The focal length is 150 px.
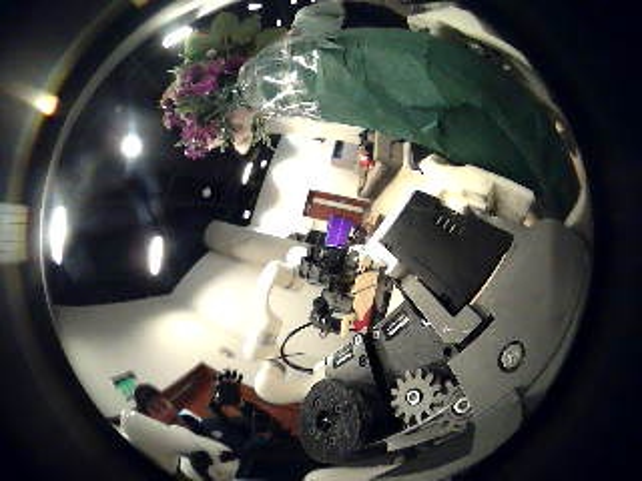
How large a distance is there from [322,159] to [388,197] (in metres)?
2.326

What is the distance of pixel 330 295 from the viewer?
0.372 m

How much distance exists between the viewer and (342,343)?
6.723ft

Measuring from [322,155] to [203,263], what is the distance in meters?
4.038

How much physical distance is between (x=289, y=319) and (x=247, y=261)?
4.276 ft

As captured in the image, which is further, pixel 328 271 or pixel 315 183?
pixel 315 183

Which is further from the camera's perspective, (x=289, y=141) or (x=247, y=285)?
(x=289, y=141)

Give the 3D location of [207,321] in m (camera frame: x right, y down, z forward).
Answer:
(-1.571, 1.230, 1.725)

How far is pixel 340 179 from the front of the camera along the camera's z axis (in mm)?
4136

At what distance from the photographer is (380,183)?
309.9 cm

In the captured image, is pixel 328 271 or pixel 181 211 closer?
pixel 328 271

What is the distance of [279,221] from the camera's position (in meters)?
4.136

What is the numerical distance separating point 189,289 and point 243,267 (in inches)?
43.27

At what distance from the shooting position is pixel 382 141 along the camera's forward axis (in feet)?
7.198

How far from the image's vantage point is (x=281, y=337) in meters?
1.957

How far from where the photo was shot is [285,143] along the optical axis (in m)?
4.001

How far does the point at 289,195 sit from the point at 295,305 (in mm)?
2867

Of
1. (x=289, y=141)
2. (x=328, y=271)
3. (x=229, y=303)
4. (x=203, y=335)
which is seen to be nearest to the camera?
(x=328, y=271)

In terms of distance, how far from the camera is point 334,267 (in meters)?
0.370

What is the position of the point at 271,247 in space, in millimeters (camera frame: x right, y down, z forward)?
(-767, 185, 2586)

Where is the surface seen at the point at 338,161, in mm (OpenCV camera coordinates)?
(596, -2060, 3884)

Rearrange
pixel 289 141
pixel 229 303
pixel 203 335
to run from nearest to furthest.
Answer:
pixel 203 335, pixel 229 303, pixel 289 141

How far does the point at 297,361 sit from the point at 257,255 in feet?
5.880
